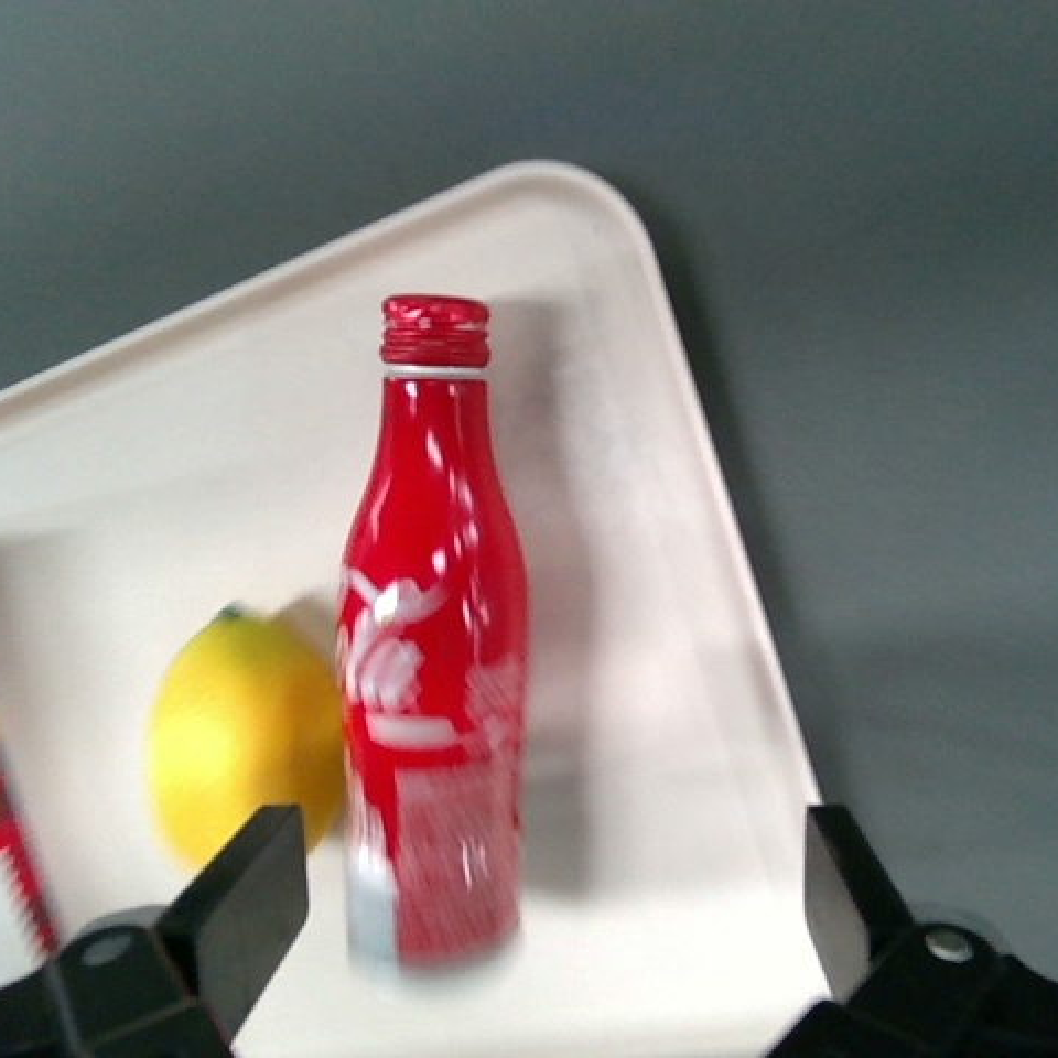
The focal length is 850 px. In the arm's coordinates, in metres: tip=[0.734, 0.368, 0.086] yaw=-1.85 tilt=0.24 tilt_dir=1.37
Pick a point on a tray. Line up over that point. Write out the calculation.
Tray: at (644, 640)
Going straight down, the gripper lands at: (649, 658)
Error right in the picture ≈ -0.002 m
Error up in the picture ≈ 0.006 m
Picture right, in the arm's axes = (cos(yaw), sin(yaw)) = (cos(-1.85), sin(-1.85)) = (-0.276, -0.961)
Picture up, in the arm's axes = (-sin(yaw), cos(yaw)) = (0.961, -0.276)
Move = error right * picture right + error up * picture up = -0.002 * (-0.276, -0.961) + 0.006 * (0.961, -0.276) = (0.006, 0.000) m
Target = tip + move = (0.734, 0.368) + (0.006, 0.000) = (0.740, 0.368) m
Distance to move = sqrt(0.006^2 + 0.000^2) = 0.006 m
Lined up already (within 0.02 m)? 0.006 < 0.02, so yes
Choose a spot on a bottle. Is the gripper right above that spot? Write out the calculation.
Bottle: at (430, 706)
Going straight down, the gripper lands at: (649, 658)
Error right in the picture ≈ -0.046 m
Error up in the picture ≈ 0.000 m
Picture right, in the arm's axes = (cos(yaw), sin(yaw)) = (cos(-1.85), sin(-1.85)) = (-0.276, -0.961)
Picture up, in the arm's axes = (-sin(yaw), cos(yaw)) = (0.961, -0.276)
Move = error right * picture right + error up * picture up = -0.046 * (-0.276, -0.961) + 0.000 * (0.961, -0.276) = (0.013, 0.044) m
Target = tip + move = (0.734, 0.368) + (0.013, 0.044) = (0.747, 0.412) m
Distance to move = sqrt(0.013^2 + 0.044^2) = 0.046 m
Lined up (within 0.02 m)? 0.046 >= 0.02, so no
